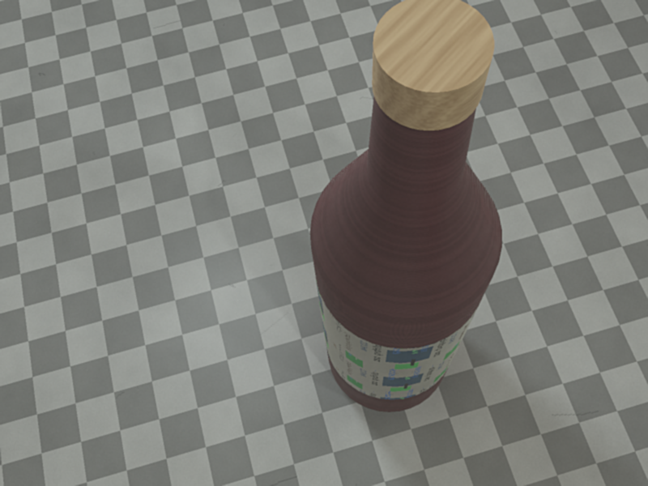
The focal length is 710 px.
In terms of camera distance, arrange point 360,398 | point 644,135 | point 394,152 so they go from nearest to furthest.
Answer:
point 394,152
point 360,398
point 644,135

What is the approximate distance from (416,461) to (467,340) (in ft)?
0.269

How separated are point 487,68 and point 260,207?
335 millimetres

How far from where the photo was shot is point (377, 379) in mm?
361

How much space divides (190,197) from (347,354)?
0.689 feet

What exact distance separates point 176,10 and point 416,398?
361 millimetres

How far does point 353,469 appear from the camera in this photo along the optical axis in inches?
16.79

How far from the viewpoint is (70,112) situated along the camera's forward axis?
0.537 metres

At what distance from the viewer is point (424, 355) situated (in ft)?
1.037

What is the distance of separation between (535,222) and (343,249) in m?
0.264

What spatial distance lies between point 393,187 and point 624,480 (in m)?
0.295

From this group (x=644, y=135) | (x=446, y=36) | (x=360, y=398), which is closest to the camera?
(x=446, y=36)

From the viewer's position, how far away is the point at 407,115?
7.22 inches

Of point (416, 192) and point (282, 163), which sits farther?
point (282, 163)

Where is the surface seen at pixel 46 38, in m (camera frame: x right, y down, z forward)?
(-0.220, -0.162, 0.566)

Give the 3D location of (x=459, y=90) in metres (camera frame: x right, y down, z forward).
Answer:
(0.033, -0.037, 0.173)

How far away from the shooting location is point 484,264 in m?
0.265

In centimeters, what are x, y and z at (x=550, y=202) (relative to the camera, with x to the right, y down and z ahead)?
(15.5, -2.8, 49.0)

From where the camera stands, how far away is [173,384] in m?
0.452

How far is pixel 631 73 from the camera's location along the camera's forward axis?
52.9 centimetres

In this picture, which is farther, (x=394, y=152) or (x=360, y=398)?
(x=360, y=398)

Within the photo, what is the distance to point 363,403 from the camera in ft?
1.424

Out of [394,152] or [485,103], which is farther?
[485,103]
